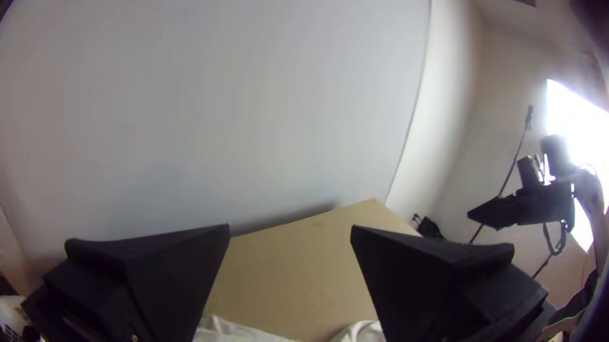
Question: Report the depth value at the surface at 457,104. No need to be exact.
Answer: about 1.11 metres

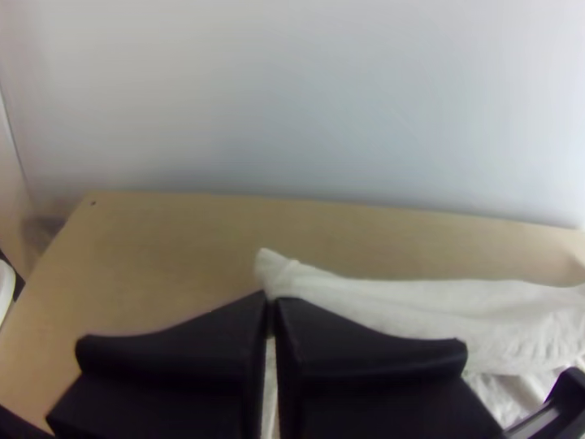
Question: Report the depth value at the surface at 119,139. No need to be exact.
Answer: about 0.38 metres

